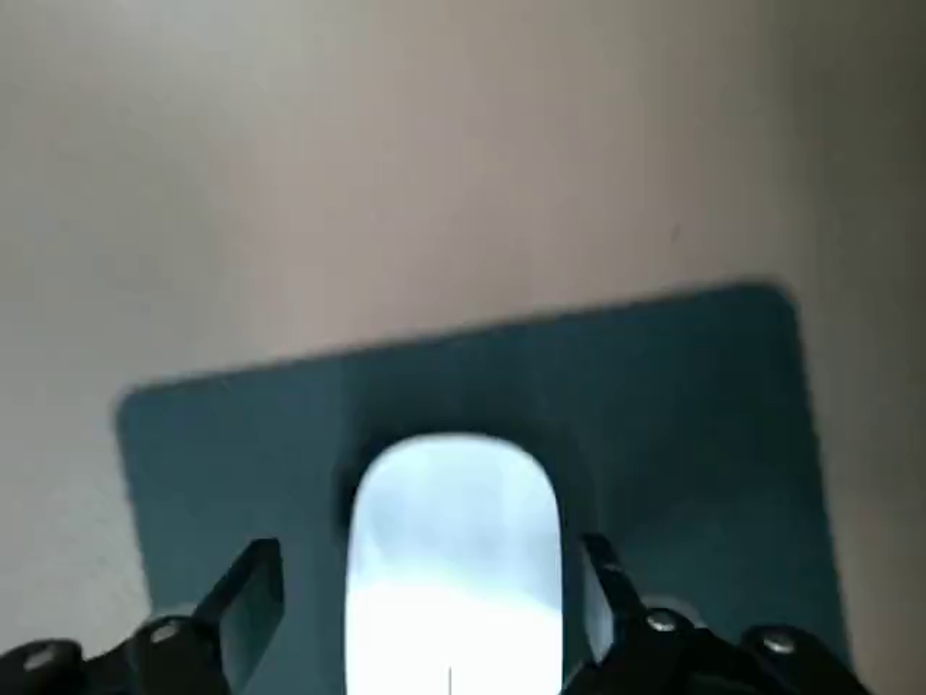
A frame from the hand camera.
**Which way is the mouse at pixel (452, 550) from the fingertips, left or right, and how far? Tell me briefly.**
0.005 m right, more or less.

